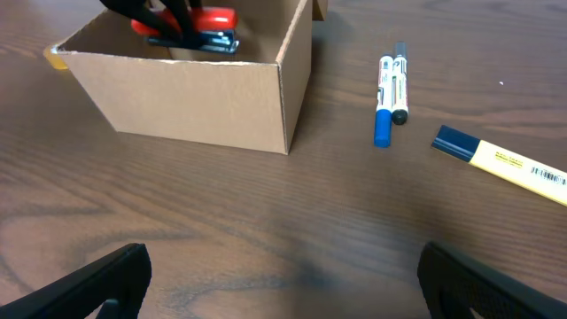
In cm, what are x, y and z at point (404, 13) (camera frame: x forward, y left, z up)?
(42.7, -18.5, 21.7)

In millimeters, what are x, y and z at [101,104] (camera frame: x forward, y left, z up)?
(278, 175, 53)

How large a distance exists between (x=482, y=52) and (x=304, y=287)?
0.356 m

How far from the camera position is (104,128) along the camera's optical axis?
1.034ft

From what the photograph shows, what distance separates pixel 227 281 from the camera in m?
0.204

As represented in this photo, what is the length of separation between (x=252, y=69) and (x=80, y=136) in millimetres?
227

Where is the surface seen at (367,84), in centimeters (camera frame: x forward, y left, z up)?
(32.9, -9.9, 8.5)

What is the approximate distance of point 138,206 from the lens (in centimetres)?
24.9

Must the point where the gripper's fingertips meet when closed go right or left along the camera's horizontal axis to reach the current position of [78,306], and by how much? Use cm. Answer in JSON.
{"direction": "left", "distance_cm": 4.6}

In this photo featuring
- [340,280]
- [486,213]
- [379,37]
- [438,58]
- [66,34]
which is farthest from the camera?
[66,34]

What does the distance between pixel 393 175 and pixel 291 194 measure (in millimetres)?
91

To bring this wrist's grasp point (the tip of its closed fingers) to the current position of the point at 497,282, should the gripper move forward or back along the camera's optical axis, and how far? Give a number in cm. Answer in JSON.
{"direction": "back", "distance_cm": 2.9}

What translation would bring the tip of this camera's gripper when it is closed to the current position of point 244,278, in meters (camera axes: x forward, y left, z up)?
(0.110, 0.026, -0.051)

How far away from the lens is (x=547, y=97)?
29.7 centimetres

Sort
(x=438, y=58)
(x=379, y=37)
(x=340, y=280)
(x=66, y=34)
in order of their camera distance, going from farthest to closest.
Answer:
(x=66, y=34) > (x=379, y=37) > (x=438, y=58) > (x=340, y=280)

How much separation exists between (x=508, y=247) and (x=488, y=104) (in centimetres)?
16.1

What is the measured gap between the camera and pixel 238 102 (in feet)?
0.769

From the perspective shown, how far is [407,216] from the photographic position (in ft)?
0.738

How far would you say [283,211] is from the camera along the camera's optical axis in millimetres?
236

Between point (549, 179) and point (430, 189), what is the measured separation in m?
0.087

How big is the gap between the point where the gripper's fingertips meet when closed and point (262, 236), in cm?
13.2

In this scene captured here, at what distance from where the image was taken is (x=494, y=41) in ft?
1.204

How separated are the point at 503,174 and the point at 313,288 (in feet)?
0.596

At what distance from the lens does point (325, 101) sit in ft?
1.040

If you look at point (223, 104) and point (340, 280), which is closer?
point (340, 280)

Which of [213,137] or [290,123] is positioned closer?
[290,123]
